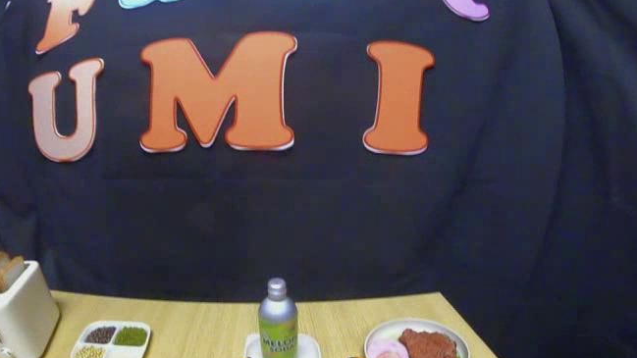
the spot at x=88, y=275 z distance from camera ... 745 millimeters
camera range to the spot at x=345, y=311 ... 643 millimeters
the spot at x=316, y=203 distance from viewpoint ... 735 millimeters
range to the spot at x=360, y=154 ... 716 millimeters
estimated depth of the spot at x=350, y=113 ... 693 millimeters
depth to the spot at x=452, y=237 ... 793 millimeters
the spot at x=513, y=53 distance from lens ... 675 millimeters
